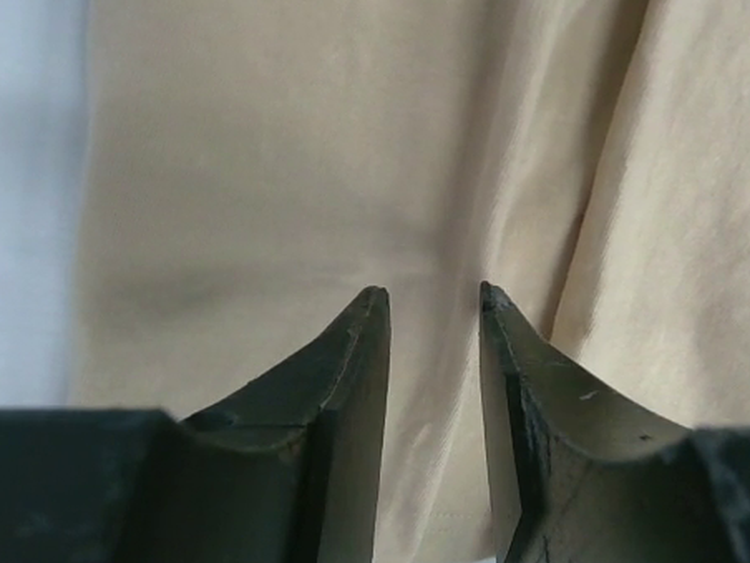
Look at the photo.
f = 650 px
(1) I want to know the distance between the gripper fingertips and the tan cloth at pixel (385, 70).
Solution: 5.4 cm.
